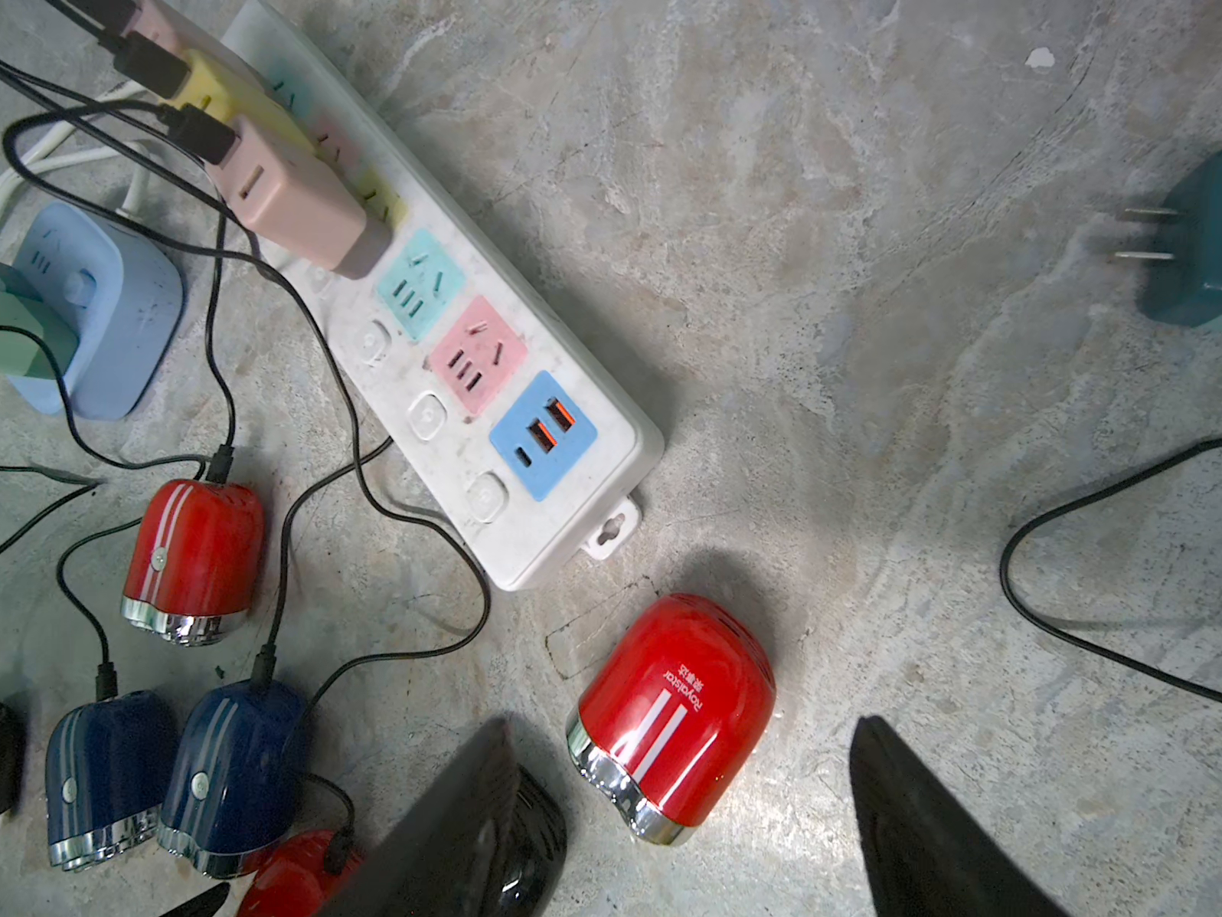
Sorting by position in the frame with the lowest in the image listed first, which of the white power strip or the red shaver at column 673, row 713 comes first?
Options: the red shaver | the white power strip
the red shaver
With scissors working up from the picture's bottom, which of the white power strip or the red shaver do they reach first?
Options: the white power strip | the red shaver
the red shaver
